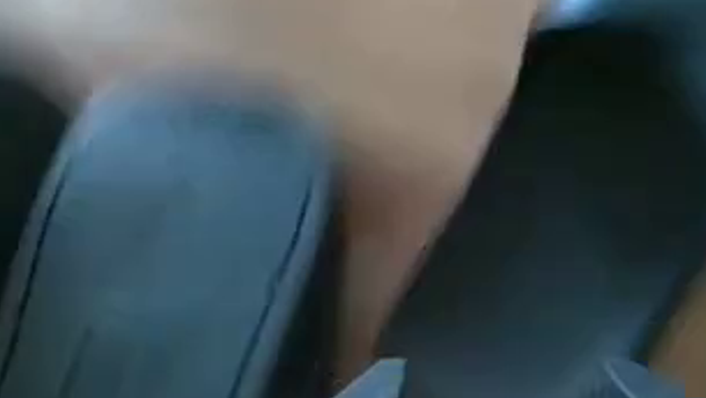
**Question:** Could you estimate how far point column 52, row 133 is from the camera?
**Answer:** About 30.3 centimeters.

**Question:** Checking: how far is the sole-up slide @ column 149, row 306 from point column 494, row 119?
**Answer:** About 14.7 centimeters.

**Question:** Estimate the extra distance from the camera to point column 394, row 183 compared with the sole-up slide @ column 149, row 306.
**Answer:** About 6.3 centimeters.

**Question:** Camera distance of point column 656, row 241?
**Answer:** About 24.1 centimeters.

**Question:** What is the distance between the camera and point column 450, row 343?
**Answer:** About 24.9 centimeters.

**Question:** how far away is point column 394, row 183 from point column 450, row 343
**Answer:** About 7.4 centimeters.

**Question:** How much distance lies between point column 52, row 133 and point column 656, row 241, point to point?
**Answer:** About 22.7 centimeters.

